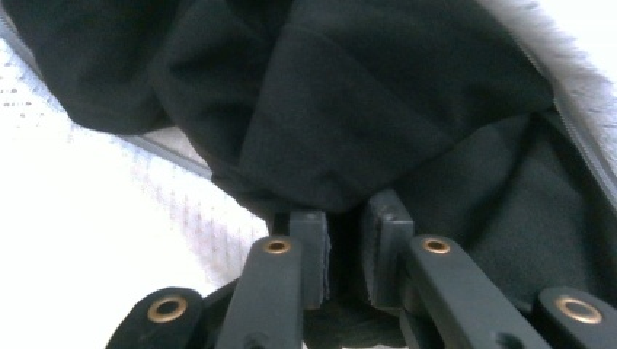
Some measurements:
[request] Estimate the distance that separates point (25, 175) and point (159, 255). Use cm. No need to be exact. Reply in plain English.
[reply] The real-world distance between point (25, 175) and point (159, 255) is approximately 7 cm.
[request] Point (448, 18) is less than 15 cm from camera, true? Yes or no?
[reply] Yes
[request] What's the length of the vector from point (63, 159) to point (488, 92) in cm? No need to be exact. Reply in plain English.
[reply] Point (63, 159) and point (488, 92) are 17 cm apart.
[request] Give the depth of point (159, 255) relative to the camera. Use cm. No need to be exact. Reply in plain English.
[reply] The z-distance from the camera to point (159, 255) is 13 cm.
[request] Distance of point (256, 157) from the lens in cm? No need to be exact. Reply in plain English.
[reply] Point (256, 157) lies at roughly 8 cm from the camera.
